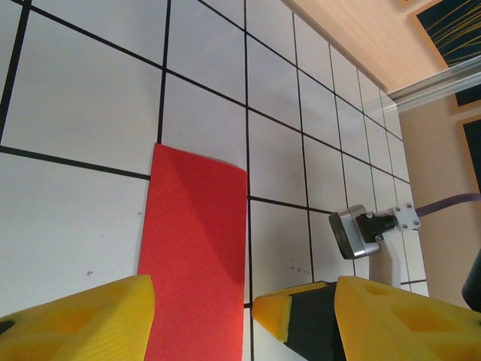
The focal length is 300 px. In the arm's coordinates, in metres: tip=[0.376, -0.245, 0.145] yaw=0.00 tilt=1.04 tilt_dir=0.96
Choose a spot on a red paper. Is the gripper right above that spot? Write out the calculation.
Red paper: at (192, 253)
Where the gripper would land: (92, 285)
Gap right in the image ≈ 0.073 m
Gap up in the image ≈ 0.024 m
Image right, in the arm's axes = (cos(yaw), sin(yaw)) = (cos(0.00), sin(0.00)) = (1.000, 0.000)
Image up, in the arm's axes = (-sin(yaw), cos(yaw)) = (0.000, 1.000)
Move = gap right × image right + gap up × image up = 0.073 × (1.000, 0.000) + 0.024 × (0.000, 1.000) = (0.073, 0.024) m
New position = tip + move = (0.376, -0.245) + (0.073, 0.024) = (0.449, -0.221) m
Length of the move = √(0.073² + 0.024²) = 0.077 m
Lined up (within 0.02 m)? 0.077 ≥ 0.02, so no
